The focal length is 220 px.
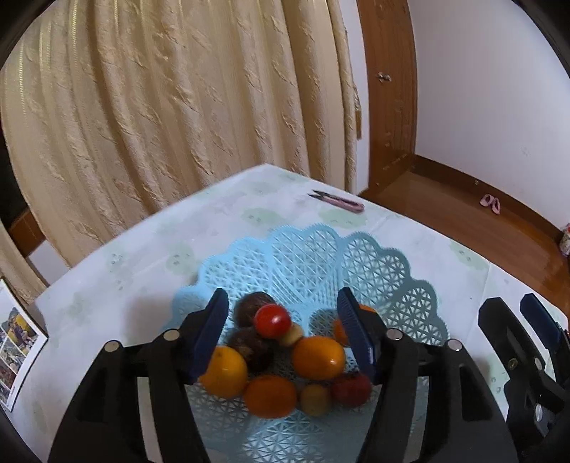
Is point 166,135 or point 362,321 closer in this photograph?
point 362,321

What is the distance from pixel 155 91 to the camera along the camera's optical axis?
42.9 cm

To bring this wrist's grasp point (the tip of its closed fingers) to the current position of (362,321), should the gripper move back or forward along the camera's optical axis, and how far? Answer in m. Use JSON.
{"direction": "back", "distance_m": 0.048}

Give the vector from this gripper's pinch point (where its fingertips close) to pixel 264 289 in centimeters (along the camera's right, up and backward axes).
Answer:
(-1.8, -2.1, -8.9)

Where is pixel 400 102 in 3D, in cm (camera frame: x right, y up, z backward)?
(96.8, 108.8, -137.0)

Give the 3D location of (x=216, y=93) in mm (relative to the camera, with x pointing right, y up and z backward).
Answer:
(-209, 444, -563)

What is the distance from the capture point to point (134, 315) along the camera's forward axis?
22.1 centimetres

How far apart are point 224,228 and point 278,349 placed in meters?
0.214

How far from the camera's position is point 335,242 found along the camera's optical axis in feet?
0.701

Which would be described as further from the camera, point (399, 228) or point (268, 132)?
point (268, 132)

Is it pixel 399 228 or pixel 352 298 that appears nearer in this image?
pixel 352 298

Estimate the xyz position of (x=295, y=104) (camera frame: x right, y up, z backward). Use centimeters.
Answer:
(4.5, 45.1, -66.4)

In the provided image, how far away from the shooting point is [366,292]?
0.630 ft

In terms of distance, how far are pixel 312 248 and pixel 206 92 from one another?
61.6 cm

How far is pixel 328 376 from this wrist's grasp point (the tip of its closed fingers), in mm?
75

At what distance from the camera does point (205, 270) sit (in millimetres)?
196

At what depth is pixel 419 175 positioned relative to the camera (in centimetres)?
194.3

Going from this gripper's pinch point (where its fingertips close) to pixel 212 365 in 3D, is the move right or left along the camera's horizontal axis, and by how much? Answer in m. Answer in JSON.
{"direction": "left", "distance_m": 0.047}

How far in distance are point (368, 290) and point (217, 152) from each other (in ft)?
2.141

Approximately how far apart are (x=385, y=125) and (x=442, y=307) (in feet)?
5.213

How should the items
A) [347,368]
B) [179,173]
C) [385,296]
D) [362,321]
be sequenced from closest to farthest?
[362,321] → [347,368] → [385,296] → [179,173]

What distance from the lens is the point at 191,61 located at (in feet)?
1.475

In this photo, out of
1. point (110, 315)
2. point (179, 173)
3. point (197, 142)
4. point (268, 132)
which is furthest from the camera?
point (268, 132)

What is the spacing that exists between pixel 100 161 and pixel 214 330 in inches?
24.91

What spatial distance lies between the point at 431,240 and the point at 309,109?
0.695 meters

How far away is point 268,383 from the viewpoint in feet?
0.416

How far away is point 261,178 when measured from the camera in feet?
1.467
